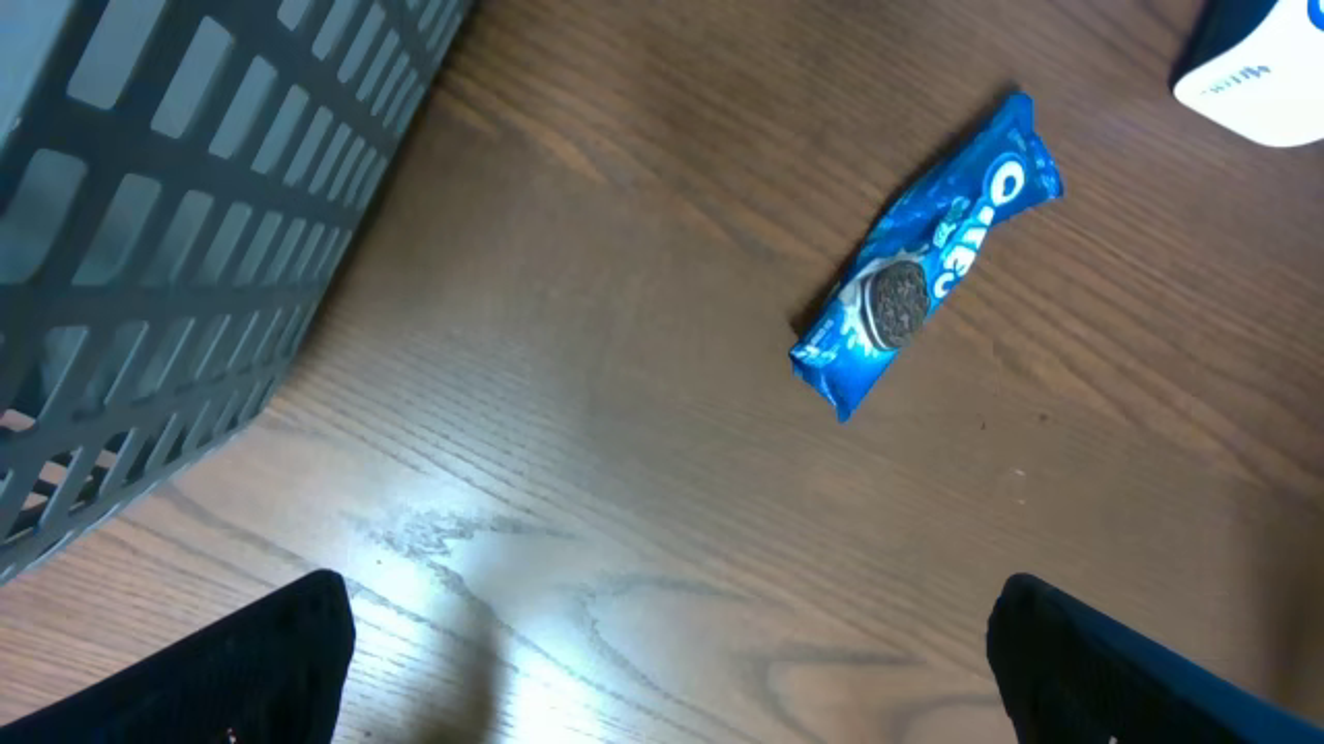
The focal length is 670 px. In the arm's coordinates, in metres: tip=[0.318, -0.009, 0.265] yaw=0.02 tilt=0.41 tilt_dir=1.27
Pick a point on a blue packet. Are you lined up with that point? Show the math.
Blue packet: pixel (996, 178)
Where the gripper would land: (596, 402)
Offset right in the image ≈ 0.200 m
Offset up in the image ≈ 0.117 m
Image right, in the arm's axes = (cos(yaw), sin(yaw)) = (cos(0.02), sin(0.02)) = (1.000, 0.020)
Image up, in the arm's axes = (-sin(yaw), cos(yaw)) = (-0.020, 1.000)
Move = offset right * image right + offset up * image up = 0.200 * (1.000, 0.020) + 0.117 * (-0.020, 1.000) = (0.198, 0.121) m
Target = tip + move = (0.318, -0.009) + (0.198, 0.121) = (0.516, 0.112) m
Length of the move = sqrt(0.198^2 + 0.121^2) = 0.232 m
Lined up (within 0.02 m)? 0.232 >= 0.02, so no
